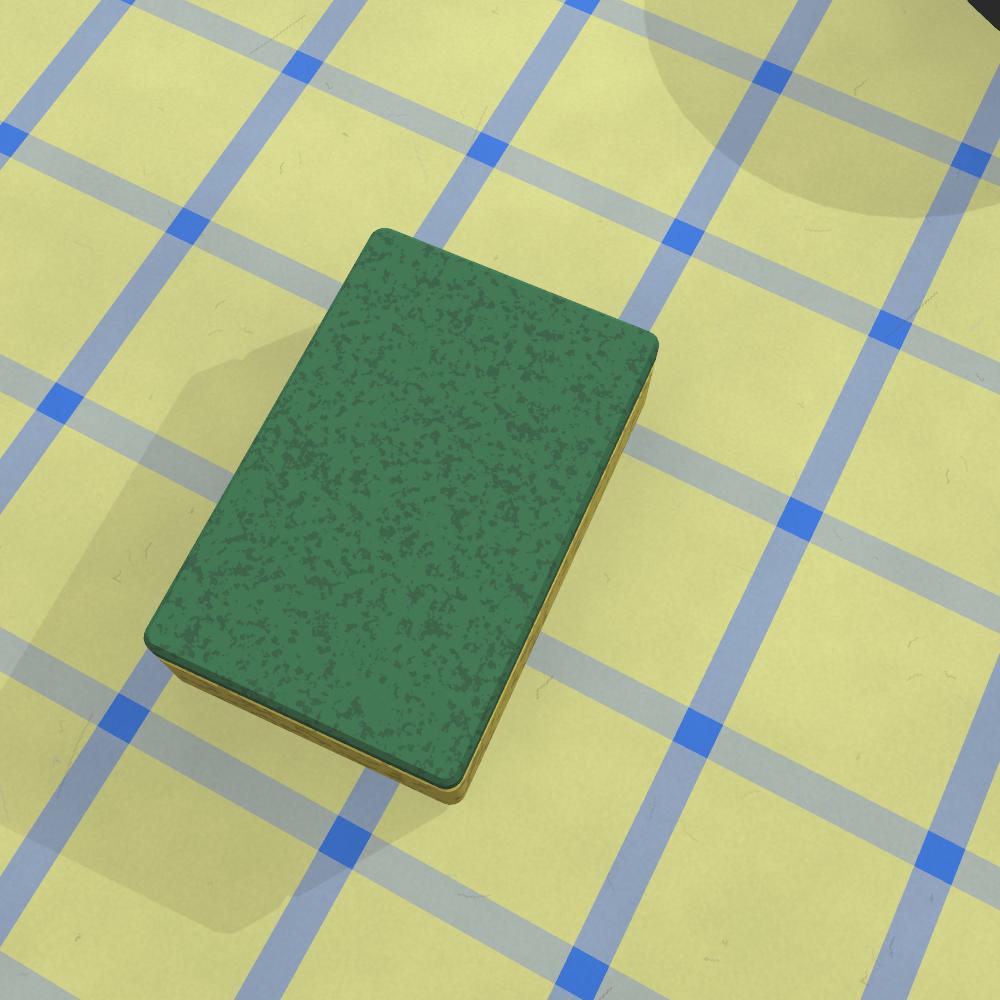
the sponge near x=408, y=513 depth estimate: 8.9 in
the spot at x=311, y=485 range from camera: 8.9 in
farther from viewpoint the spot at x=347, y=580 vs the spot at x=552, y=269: the spot at x=552, y=269
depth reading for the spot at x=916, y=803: 9.2 in
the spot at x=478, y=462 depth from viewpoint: 9.0 in
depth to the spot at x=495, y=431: 9.1 in
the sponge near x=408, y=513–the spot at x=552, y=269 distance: 3.0 in
